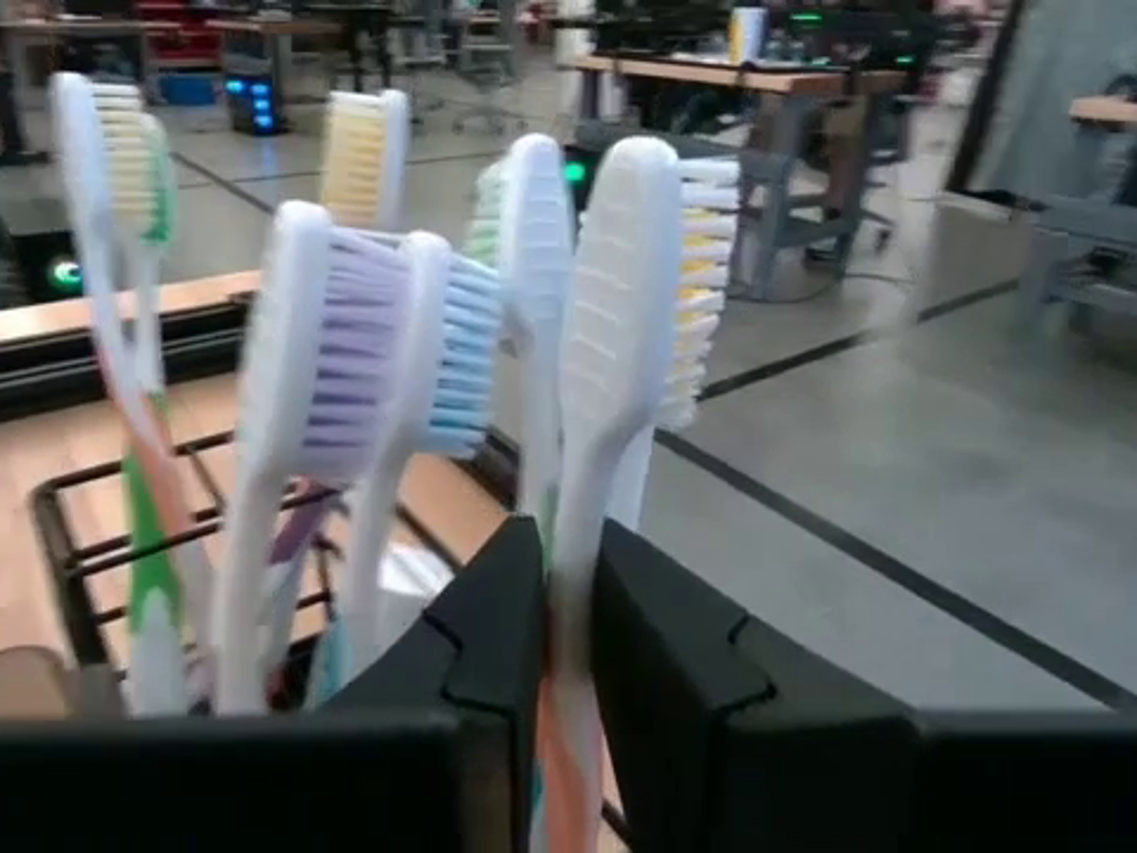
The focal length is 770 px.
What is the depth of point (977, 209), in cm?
452.7
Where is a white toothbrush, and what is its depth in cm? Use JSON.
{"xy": [328, 309], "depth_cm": 8.5}
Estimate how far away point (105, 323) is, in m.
0.16
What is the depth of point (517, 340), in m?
0.12
